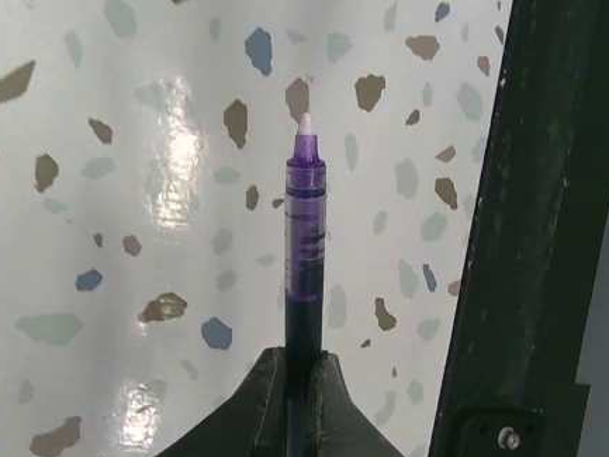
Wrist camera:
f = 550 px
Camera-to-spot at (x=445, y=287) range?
29.5 centimeters

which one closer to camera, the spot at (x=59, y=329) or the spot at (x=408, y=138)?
the spot at (x=59, y=329)

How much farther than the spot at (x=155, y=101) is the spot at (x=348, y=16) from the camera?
3.8 centimeters

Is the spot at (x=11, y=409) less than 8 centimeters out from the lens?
no

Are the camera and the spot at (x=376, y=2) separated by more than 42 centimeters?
no

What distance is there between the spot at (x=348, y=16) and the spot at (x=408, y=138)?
6.4 centimeters

